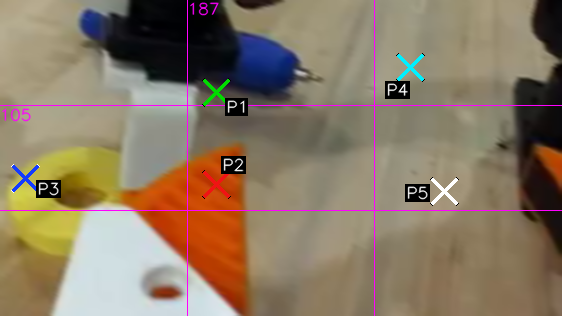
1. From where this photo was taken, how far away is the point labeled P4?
about 60.6 centimetres
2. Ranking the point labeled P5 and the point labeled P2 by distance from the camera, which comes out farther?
the point labeled P5
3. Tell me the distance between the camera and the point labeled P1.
about 52.6 centimetres
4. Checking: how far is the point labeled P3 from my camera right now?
about 38.8 centimetres
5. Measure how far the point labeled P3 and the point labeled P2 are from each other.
about 26.4 centimetres
